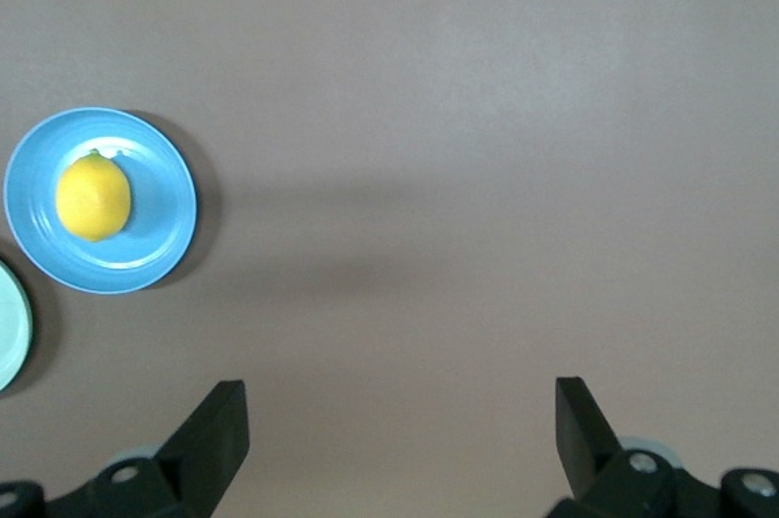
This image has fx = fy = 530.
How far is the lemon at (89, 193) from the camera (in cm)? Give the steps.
Actual span ≈ 8.1 cm
Edge pixels: (73, 163), (113, 235)
Apparent span = √((113 − 73)² + (235 − 163)²) = 82 px
Depth = focal length × actual span / apparent span = 530 × 8.1 / 82 = 52.4 cm
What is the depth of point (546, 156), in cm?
56.7
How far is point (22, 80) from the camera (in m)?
0.56
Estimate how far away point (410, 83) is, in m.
0.56
